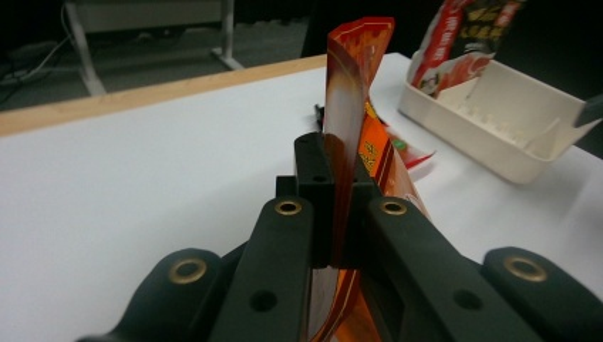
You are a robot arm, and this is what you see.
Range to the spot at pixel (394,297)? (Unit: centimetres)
6.8 centimetres.
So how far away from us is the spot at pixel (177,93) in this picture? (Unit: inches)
17.2 inches.
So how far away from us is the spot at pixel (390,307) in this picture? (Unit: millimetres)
70 millimetres.
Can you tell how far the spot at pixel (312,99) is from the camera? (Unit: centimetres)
48.4 centimetres.
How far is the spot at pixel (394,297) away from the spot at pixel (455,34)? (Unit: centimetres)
46.4 centimetres.
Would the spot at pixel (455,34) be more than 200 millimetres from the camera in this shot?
Yes.
